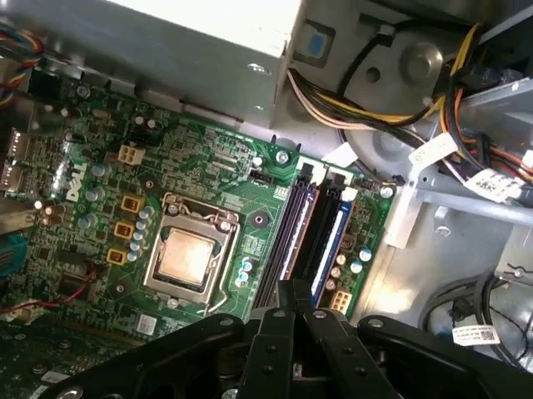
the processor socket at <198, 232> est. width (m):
0.050
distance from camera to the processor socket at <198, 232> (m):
0.214
